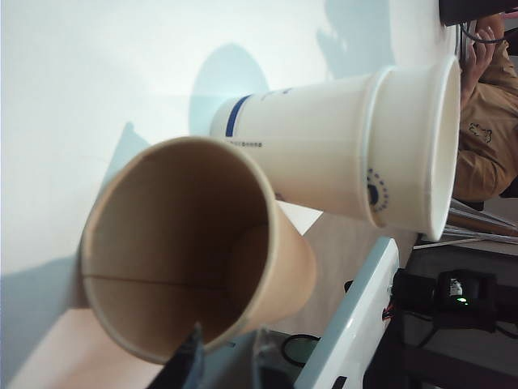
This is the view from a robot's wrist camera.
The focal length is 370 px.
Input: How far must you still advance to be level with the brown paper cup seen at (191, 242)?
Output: 8.0 centimeters
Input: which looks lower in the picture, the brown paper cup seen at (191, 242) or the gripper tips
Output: the gripper tips
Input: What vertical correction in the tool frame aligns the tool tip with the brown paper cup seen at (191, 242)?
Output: down 2.8 centimeters
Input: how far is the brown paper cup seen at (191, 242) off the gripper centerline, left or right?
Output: left 2.8 centimeters
